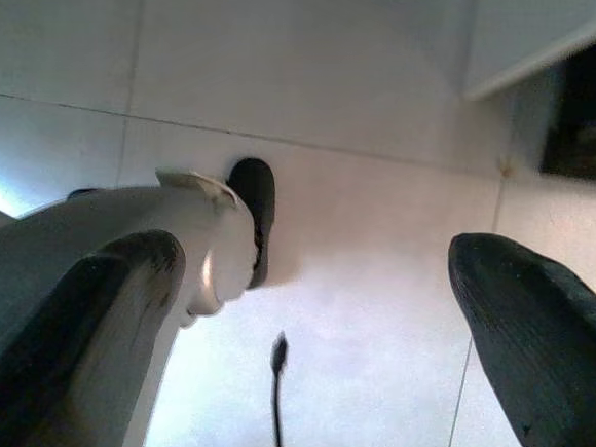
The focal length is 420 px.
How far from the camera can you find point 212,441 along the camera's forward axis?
67.0 centimetres

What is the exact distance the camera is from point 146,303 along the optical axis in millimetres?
85

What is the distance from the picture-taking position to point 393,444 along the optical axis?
667 millimetres

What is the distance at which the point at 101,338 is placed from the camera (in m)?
0.07

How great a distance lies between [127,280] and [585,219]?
2.254 ft

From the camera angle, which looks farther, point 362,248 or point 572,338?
point 362,248

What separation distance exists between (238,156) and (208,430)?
0.43m

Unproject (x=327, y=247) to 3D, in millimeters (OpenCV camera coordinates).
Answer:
(44, 35, 618)

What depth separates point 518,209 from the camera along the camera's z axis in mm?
601

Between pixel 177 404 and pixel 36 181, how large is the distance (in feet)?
1.32

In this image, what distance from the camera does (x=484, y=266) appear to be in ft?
0.28

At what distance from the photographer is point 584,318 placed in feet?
0.20

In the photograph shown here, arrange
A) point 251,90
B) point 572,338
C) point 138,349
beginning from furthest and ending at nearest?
point 251,90 > point 138,349 > point 572,338

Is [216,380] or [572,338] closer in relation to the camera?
[572,338]

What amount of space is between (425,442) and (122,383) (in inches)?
27.95

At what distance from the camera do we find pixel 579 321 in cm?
6.2

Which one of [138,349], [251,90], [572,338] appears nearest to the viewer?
[572,338]

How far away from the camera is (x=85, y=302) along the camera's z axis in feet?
0.22

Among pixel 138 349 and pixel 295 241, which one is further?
pixel 295 241

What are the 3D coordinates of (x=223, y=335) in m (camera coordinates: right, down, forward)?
(-0.114, 0.171, 0.644)

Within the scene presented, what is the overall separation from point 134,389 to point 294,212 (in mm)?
529

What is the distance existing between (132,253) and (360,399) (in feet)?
2.12

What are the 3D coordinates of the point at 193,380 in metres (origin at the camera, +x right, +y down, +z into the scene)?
(-0.162, 0.245, 0.657)
